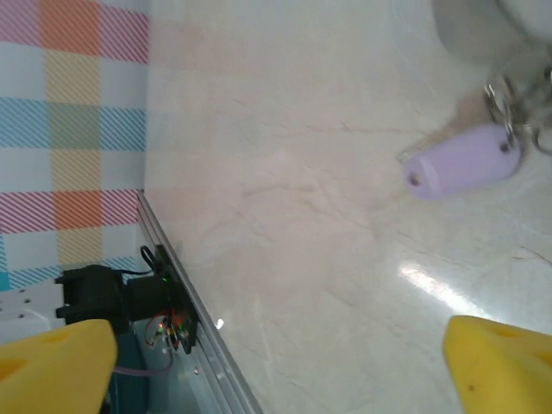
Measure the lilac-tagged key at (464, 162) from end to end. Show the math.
Real size ≈ 4.7 cm
Edge pixels: (406, 184), (518, 142)
Apparent size = √((518 - 406)² + (184 - 142)²) = 120 px
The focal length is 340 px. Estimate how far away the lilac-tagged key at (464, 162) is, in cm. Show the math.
Depth = focal length · real size / apparent size = 340 · 4.7 / 120 = 13.3 cm
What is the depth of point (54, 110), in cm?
61.3
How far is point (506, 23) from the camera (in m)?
0.121
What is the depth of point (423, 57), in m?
0.149
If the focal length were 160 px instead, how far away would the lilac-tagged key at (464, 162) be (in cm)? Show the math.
Depth = focal length · real size / apparent size = 160 · 4.7 / 120 = 6.3 cm
